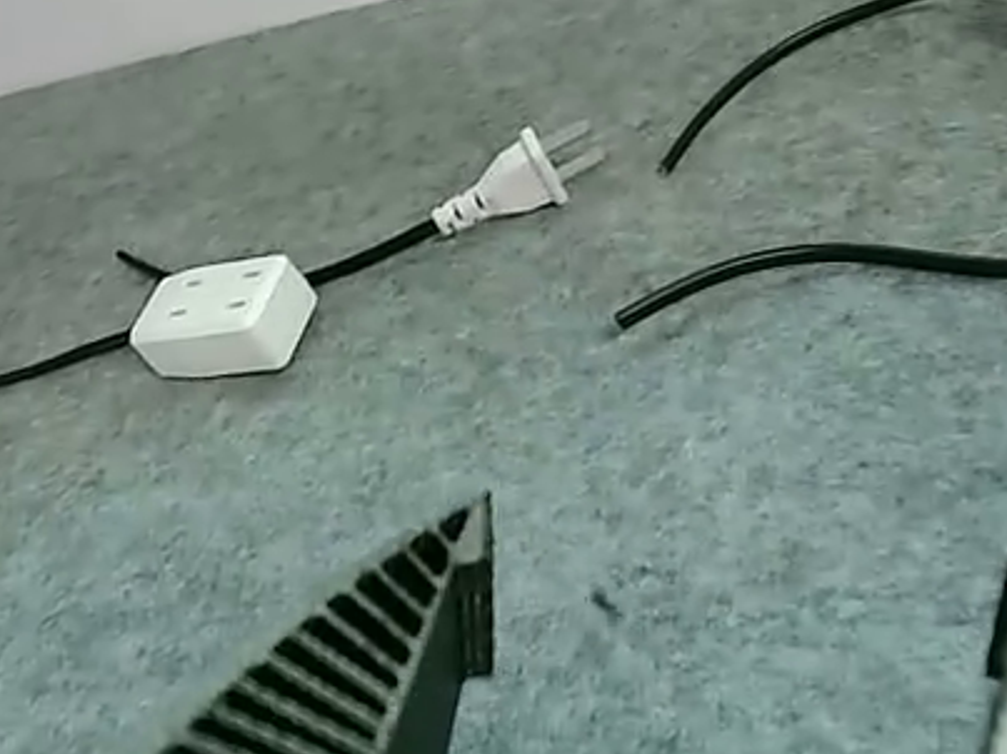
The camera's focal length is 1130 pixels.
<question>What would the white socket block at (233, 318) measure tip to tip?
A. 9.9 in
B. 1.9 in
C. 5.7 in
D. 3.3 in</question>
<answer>B</answer>
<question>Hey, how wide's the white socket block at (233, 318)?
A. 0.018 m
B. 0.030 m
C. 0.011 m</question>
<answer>B</answer>
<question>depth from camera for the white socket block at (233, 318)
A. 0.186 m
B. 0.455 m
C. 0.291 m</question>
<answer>C</answer>
